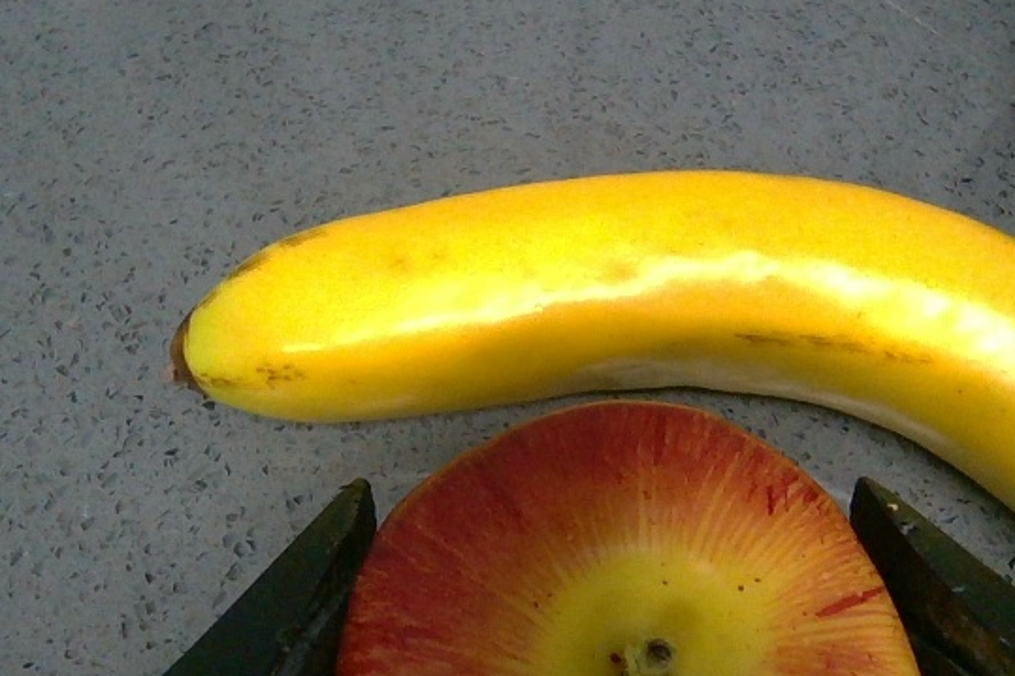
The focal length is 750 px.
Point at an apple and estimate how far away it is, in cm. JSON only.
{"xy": [631, 616], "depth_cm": 7.1}
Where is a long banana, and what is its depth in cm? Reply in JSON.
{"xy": [682, 298], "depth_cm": 12.9}
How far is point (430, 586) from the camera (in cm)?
7.2
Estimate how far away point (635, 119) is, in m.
0.199
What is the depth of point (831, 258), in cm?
12.8
